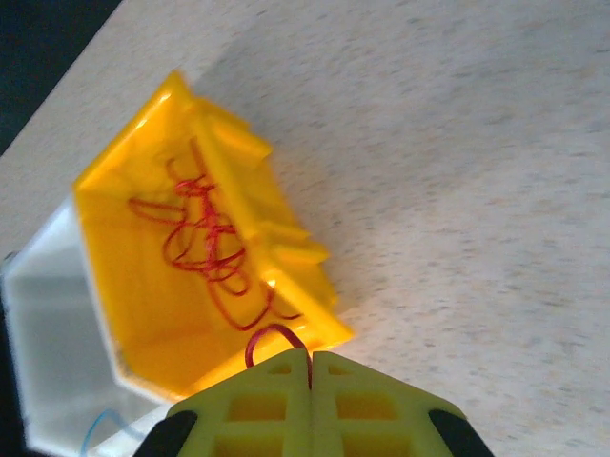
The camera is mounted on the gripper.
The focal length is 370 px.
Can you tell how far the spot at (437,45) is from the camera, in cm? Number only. 21.9
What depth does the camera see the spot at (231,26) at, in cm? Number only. 31.0
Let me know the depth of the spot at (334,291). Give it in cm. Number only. 23.5
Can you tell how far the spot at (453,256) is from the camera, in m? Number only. 0.204
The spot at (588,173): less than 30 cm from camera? yes
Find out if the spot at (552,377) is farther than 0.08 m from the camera yes
